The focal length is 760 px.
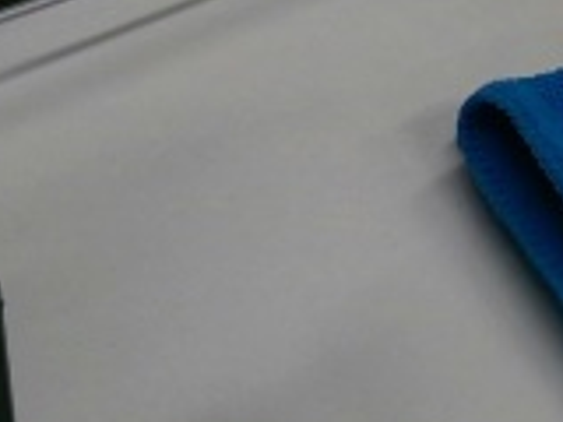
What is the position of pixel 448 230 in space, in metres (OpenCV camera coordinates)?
(0.038, 0.005, 0.178)

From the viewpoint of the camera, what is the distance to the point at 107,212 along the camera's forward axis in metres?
0.169

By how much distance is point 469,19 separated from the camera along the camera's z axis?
23.1 centimetres

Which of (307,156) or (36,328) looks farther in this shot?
(307,156)

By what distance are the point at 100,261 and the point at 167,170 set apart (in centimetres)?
3.0

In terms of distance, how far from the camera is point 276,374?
0.487 feet

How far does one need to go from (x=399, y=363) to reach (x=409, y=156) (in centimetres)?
5.9

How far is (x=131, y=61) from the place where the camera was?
0.201m

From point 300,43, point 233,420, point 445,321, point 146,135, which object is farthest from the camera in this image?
point 300,43

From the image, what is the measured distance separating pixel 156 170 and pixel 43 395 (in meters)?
0.061

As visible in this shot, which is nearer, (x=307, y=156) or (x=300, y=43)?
(x=307, y=156)

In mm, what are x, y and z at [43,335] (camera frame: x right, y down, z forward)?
(-47, 25, 147)

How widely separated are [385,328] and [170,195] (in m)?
0.057

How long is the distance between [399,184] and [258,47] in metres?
0.057

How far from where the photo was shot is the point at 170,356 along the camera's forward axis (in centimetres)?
14.8

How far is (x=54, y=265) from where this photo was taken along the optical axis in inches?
6.22

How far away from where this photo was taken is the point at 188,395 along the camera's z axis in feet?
0.470

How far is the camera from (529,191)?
0.587ft

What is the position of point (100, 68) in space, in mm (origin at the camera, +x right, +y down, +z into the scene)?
(-47, -37, 198)

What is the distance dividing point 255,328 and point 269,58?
0.278 ft

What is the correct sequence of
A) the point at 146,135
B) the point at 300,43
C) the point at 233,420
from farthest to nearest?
the point at 300,43 > the point at 146,135 > the point at 233,420

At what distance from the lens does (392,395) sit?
0.149 metres

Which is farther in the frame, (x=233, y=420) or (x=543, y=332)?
(x=543, y=332)
